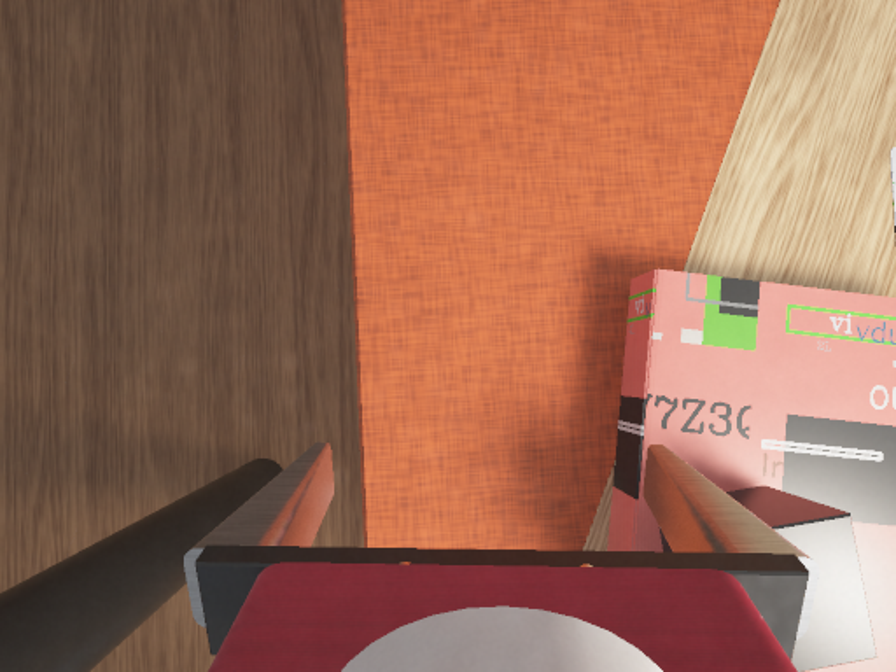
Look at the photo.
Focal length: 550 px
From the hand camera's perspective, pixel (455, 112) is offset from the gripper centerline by 11.0 cm up.
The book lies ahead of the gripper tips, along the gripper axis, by 9.2 cm.
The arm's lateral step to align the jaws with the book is 12.7 cm right.
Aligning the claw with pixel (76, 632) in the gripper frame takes 29.0 cm left and 24.1 cm down.
